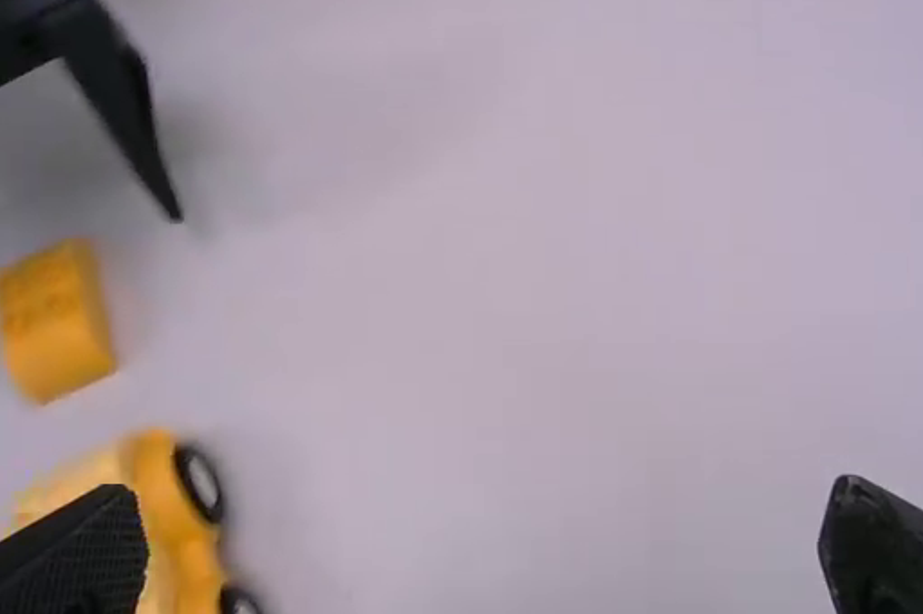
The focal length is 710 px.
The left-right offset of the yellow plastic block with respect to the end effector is 6.1 inches to the left.
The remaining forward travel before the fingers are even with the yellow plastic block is 6.0 inches.
